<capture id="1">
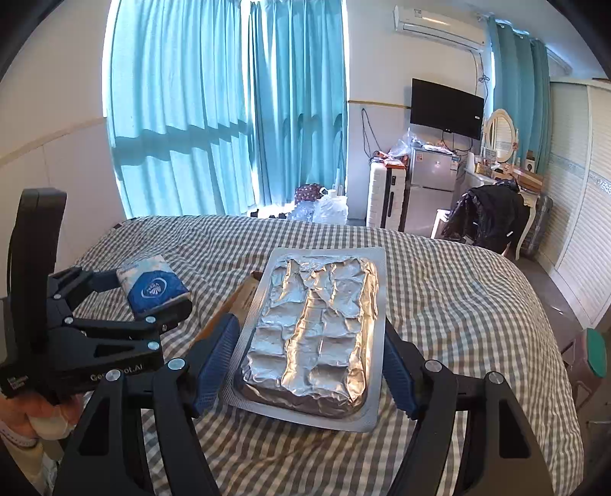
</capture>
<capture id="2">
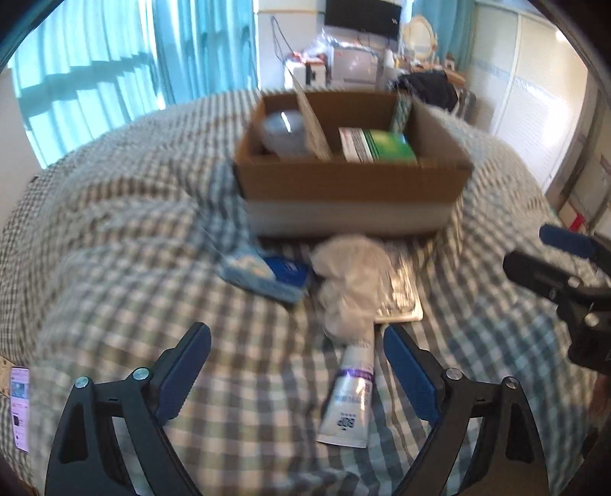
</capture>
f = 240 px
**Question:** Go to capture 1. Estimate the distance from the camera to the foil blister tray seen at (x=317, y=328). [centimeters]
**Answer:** 9.7 centimetres.

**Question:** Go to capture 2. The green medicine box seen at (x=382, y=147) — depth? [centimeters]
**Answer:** 21.2 centimetres.

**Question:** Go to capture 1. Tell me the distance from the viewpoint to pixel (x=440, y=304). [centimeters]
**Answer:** 43.8 centimetres.

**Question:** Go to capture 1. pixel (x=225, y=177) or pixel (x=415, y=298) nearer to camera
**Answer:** Pixel (x=415, y=298).

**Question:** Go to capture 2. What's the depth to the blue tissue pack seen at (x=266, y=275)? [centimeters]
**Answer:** 18.7 centimetres.

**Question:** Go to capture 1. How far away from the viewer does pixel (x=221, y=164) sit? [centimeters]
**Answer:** 164.8 centimetres.

